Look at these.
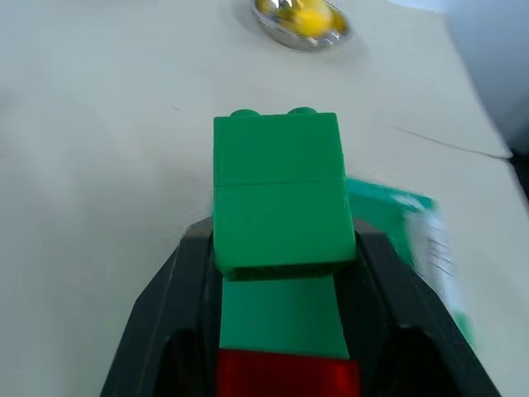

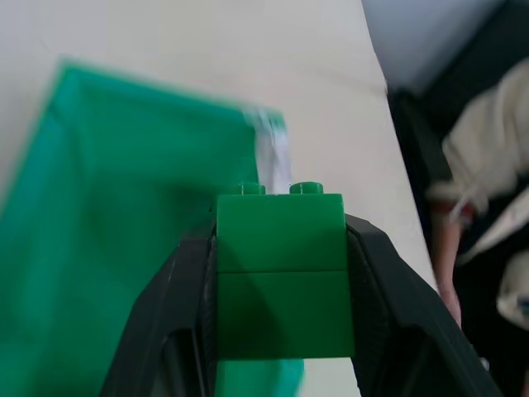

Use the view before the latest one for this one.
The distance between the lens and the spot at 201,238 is 7.4 cm.
